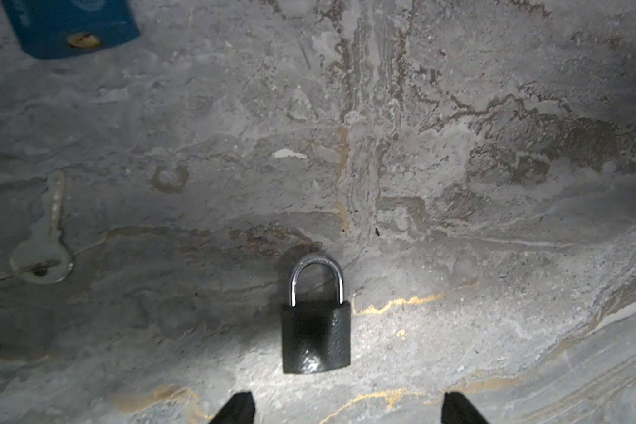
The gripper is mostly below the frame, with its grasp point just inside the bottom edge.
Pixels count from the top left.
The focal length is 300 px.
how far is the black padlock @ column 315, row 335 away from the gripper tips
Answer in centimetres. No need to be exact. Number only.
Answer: 5
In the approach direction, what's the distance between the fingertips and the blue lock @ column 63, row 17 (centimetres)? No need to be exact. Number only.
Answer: 7
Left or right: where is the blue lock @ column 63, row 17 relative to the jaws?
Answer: left
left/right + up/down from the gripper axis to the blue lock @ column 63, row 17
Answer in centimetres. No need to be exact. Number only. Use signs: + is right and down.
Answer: (-10, -10)
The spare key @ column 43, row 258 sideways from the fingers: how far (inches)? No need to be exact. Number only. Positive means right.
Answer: -5
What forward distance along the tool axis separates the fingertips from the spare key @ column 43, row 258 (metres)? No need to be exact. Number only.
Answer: 0.04
